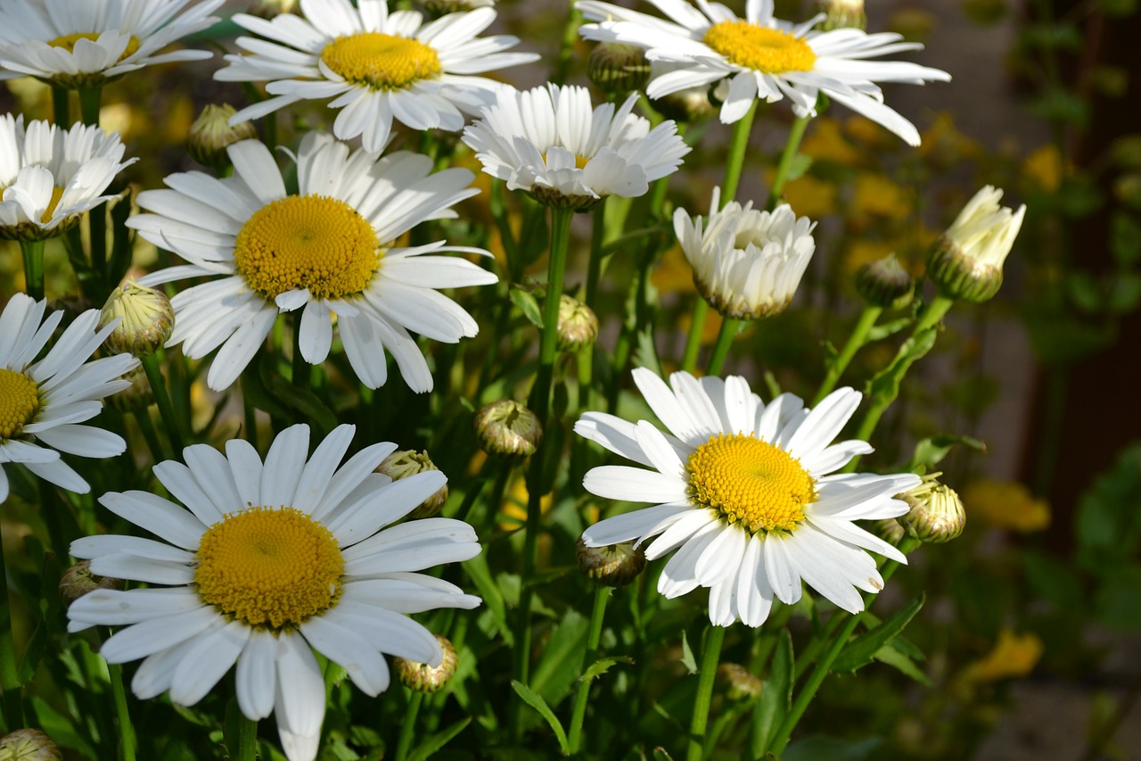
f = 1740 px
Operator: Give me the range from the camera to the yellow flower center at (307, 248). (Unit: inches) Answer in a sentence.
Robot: The camera sees the yellow flower center at (307, 248) at a depth of 13.1 in.
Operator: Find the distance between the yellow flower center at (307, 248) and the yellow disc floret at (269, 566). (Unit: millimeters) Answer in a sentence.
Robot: The distance from the yellow flower center at (307, 248) to the yellow disc floret at (269, 566) is 72 mm.
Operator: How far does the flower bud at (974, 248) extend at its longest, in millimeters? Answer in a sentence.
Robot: Measured along its longest side, the flower bud at (974, 248) is about 24 mm.
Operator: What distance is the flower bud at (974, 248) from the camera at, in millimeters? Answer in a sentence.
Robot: The camera is separated from the flower bud at (974, 248) by 358 mm.
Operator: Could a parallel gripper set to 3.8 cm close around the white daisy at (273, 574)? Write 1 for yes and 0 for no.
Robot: 0
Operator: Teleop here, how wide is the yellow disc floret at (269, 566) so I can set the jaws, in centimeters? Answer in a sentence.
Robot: The real-world width of the yellow disc floret at (269, 566) is close to 2.4 cm.
